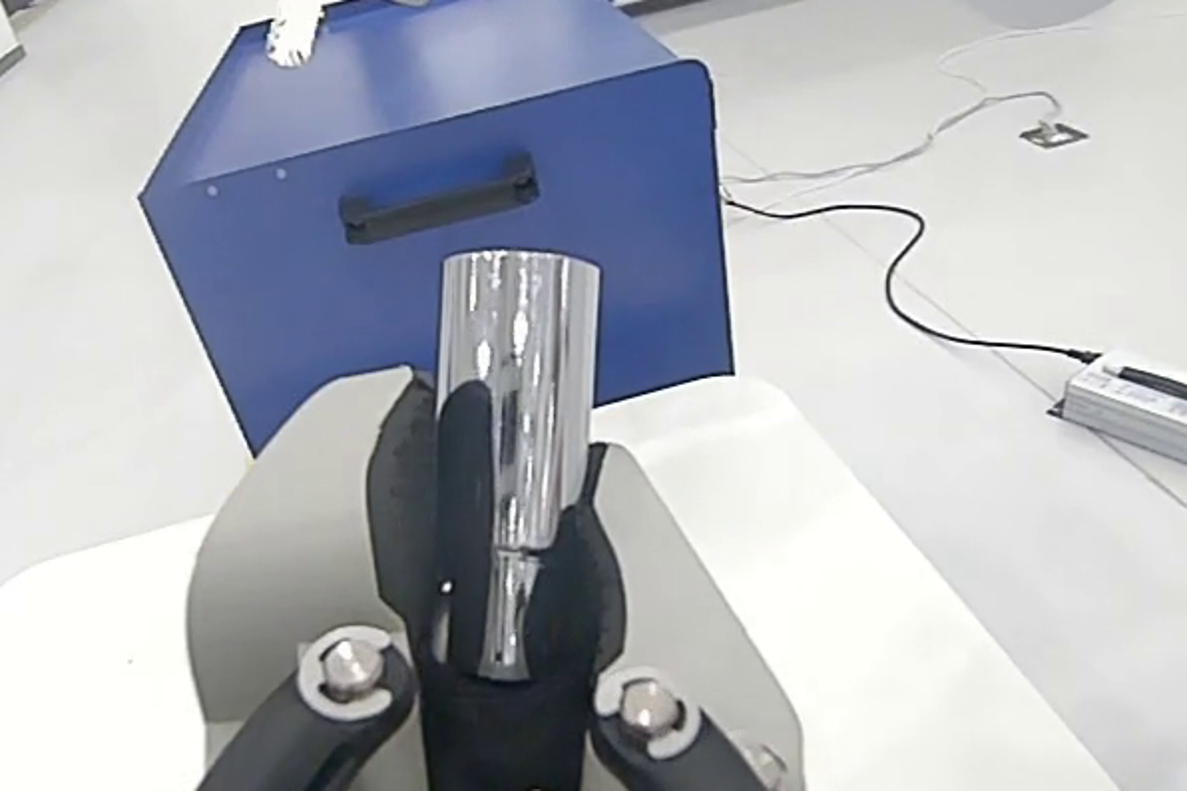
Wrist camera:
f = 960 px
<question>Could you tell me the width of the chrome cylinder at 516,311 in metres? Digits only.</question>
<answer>0.017</answer>
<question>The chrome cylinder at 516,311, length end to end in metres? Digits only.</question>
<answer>0.050</answer>
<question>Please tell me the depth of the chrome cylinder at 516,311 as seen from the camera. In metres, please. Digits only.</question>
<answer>0.114</answer>
